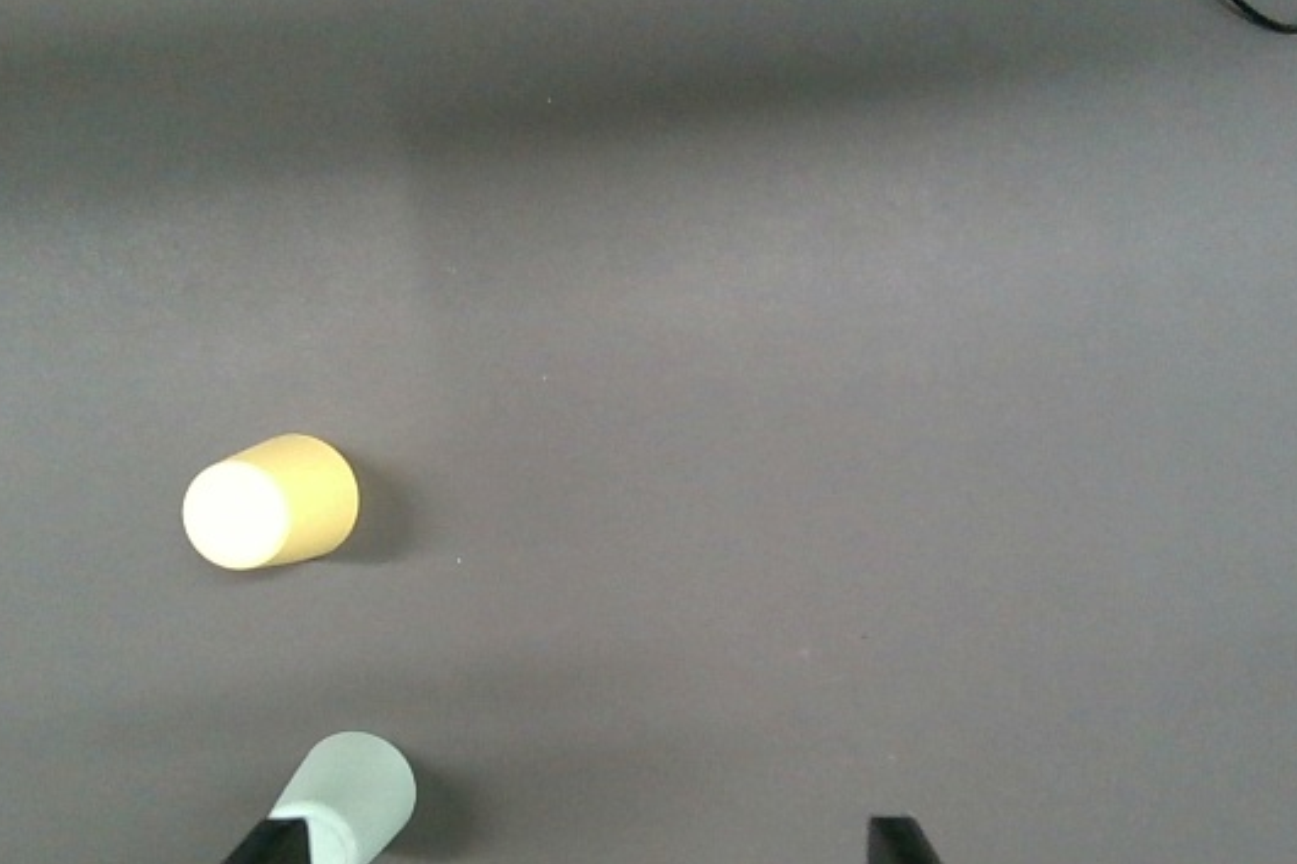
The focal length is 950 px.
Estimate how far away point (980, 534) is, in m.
0.563
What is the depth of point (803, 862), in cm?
59.6
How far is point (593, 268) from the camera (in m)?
0.548
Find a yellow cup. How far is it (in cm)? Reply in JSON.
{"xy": [275, 500], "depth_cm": 48.9}
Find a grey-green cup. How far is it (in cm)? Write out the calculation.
Position in the image: (346, 808)
Edges: (301, 767), (382, 849)
Size in pixels = √((382 - 301)² + (849 - 767)²) = 115 px
Physical size ≈ 6.8 cm
Distance = focal length × physical size / size in pixels = 950 × 6.8 / 115 = 56.2 cm
